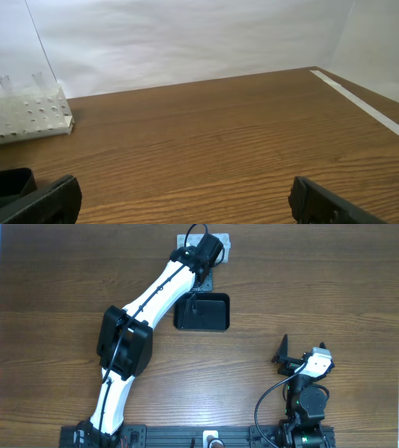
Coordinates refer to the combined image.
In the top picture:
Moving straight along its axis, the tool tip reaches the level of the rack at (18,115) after 10.3 in.
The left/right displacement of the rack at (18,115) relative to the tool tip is 13.2 in left.
